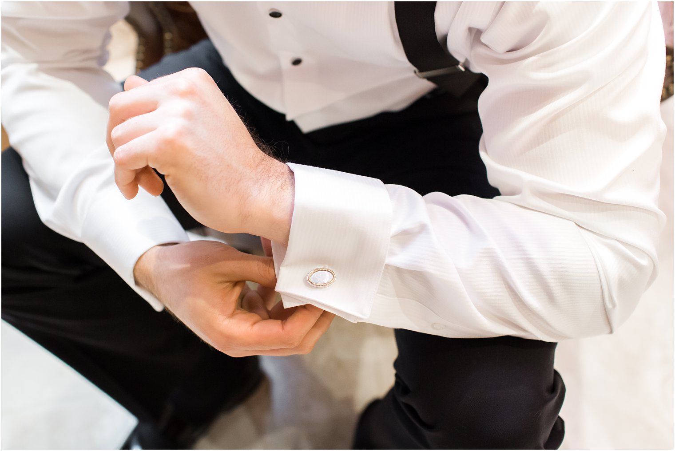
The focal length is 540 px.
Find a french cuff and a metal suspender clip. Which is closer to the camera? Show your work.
French cuff: at (334, 242), depth: about 38.0 cm
Metal suspender clip: at (440, 71), depth: about 48.9 cm
Compare the depths: 38.0 < 48.9
Answer: french cuff
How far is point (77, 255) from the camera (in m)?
0.55
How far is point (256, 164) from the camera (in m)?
0.37
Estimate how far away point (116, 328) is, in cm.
57.5
